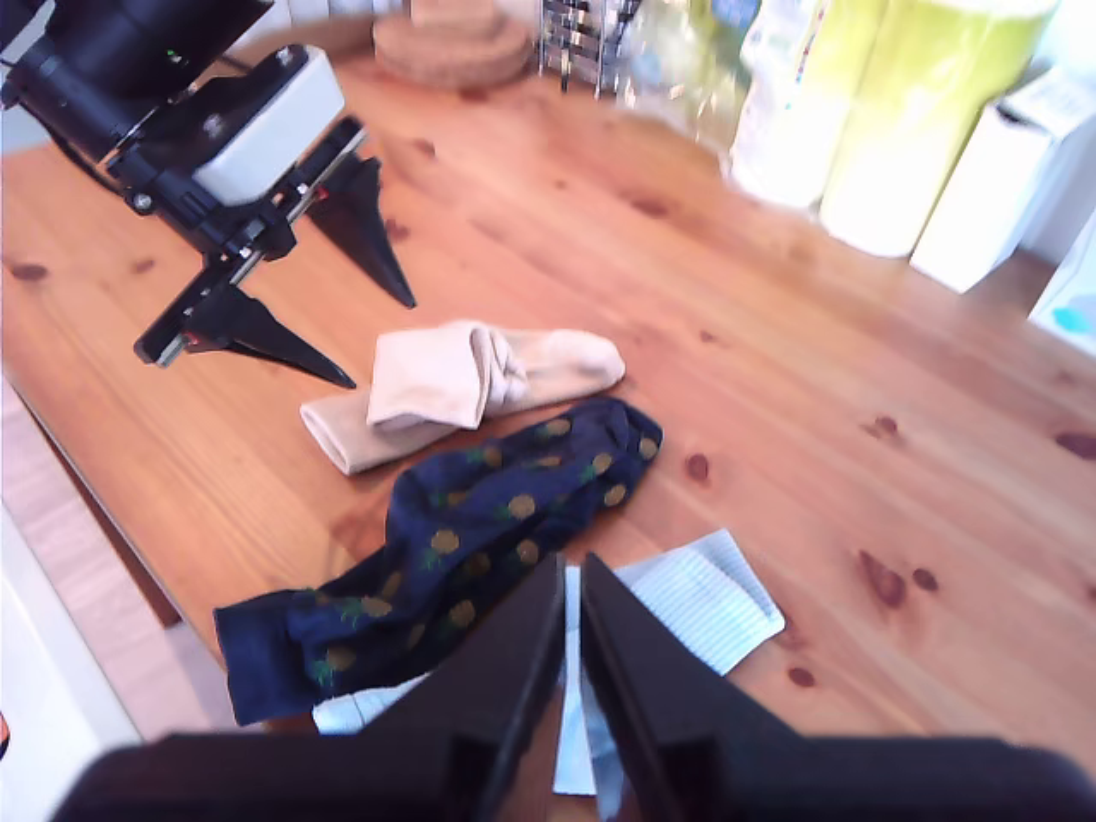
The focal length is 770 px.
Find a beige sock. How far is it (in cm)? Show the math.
Pixel: (454, 375)
Opposite edges: (306, 424), (584, 332)
Size in the image = √((584 - 306)² + (424 - 332)²) = 293 px
True size ≈ 20.5 cm
Depth = focal length × true size / size in the image = 770 × 20.5 / 293 = 53.9 cm
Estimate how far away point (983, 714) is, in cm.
40.9
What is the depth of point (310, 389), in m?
0.545
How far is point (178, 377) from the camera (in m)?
0.546
